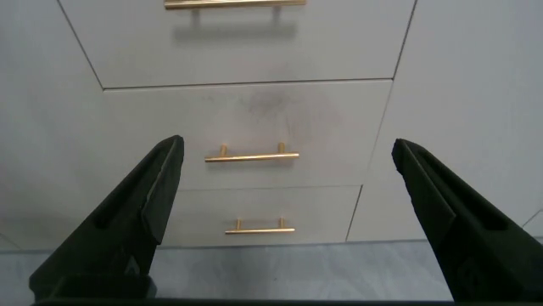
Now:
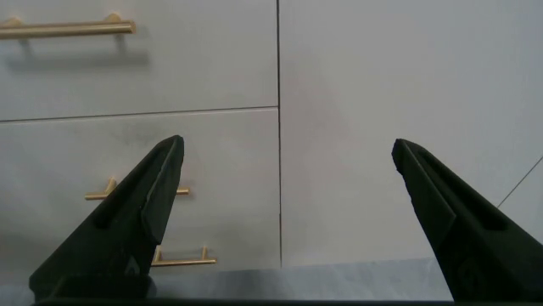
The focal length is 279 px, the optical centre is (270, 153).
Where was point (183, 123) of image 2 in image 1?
[305, 93]
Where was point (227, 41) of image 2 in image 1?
[368, 16]
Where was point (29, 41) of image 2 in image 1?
[200, 11]
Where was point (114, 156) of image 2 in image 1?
[234, 123]
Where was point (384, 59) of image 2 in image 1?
[499, 35]
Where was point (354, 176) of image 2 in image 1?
[437, 149]
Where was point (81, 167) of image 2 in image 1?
[201, 133]
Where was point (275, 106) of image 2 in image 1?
[390, 78]
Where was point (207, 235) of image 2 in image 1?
[287, 206]
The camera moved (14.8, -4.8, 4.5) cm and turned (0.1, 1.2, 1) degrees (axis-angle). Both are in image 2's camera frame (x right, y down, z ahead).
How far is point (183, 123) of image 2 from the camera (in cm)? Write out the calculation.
In image 1: (305, 93)
Lens distortion: small
Without the rotation = (305, 93) rotated by (-0.1, -1.2, -1) degrees = (298, 93)
Disparity in x = 298 − 183 = 115 px
Pixels from centre = 298 − 270 = 28 px
Depth = (focal length × move right − pixels from centre × move ahead) / disparity = (279 × 14.8 − 28 × 4.5) / 115 = (4129.2 − 126) / 115 = 4003.2 / 115 = 34.8 cm
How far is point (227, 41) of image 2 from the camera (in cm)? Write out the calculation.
In image 1: (368, 16)
Lens distortion: small
Without the rotation = (368, 16) rotated by (-0.1, -1.2, -1) degrees = (359, 16)
Disparity in x = 359 − 227 = 132 px
Pixels from centre = 359 − 270 = 89 px
Depth = (focal length × move right − pixels from centre × move ahead) / disparity = (279 × 14.8 − 89 × 4.5) / 132 = (4129.2 − 400.5) / 132 = 3728.7 / 132 = 28.2 cm
